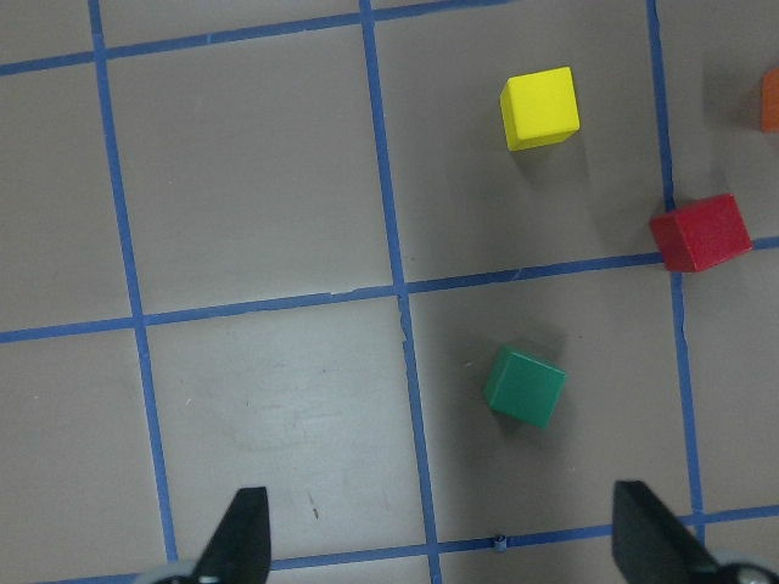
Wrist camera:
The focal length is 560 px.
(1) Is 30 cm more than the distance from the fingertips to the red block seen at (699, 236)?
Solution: no
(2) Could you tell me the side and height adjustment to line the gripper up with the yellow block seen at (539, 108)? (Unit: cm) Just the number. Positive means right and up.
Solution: (10.0, 17.0)
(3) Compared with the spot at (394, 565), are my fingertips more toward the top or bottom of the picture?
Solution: top
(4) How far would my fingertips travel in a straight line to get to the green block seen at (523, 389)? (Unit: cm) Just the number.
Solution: 30.6
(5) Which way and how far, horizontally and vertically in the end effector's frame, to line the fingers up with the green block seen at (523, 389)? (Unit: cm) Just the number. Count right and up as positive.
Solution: (9.0, -5.2)
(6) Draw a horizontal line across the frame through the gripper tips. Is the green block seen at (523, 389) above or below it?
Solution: above
